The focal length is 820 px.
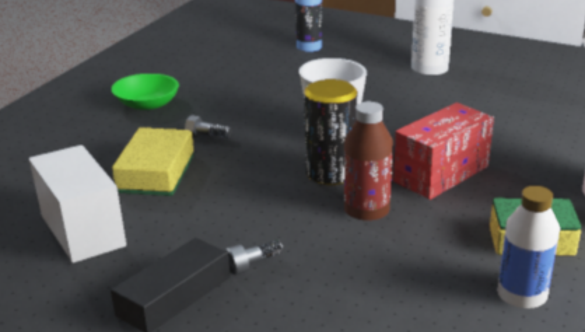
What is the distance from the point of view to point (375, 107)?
933 mm

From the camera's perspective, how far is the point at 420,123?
1.031m

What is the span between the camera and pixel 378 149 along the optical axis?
929mm

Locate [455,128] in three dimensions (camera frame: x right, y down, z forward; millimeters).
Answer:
(205, -48, 1019)

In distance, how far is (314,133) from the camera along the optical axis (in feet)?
3.335

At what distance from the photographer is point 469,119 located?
3.409ft

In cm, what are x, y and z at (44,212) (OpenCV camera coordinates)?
(-28.1, 5.4, 98.3)

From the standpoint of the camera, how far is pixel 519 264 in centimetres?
79.8

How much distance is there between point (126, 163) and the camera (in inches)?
40.67

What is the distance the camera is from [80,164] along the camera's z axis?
3.116 ft

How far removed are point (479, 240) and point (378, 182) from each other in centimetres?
13.6

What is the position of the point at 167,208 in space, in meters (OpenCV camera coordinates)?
(-0.148, 0.051, 1.011)

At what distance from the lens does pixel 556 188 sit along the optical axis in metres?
1.028

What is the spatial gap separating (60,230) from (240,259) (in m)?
0.202
